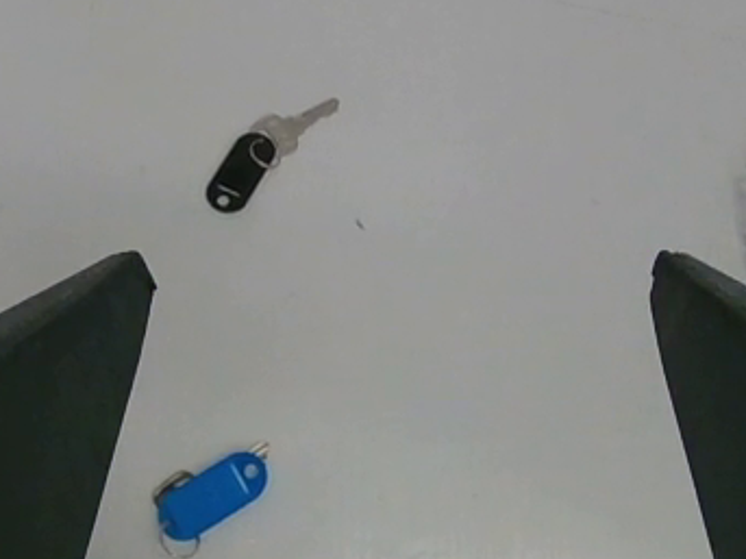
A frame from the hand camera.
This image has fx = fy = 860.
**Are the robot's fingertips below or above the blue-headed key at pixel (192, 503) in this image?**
above

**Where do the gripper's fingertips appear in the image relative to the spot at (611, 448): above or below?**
above

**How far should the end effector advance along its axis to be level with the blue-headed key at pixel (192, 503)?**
~36 millimeters

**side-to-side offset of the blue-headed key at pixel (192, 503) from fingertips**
88 millimeters left

